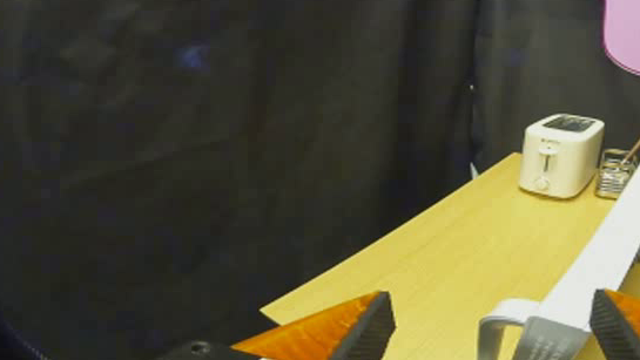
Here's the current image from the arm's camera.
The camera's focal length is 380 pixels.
<question>Estimate how far the spot at pixel (325, 189) lies from the spot at pixel (356, 339) in the physical scene. (in mm) Answer in JSON.</question>
<answer>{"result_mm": 589}</answer>
<question>Find the distance between the spot at pixel (356, 339) and the camera. (in mm) Answer in JSON.</question>
<answer>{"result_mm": 109}</answer>
<question>depth of the spot at pixel (511, 204)
(in mm) Answer in JSON.</question>
<answer>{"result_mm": 641}</answer>
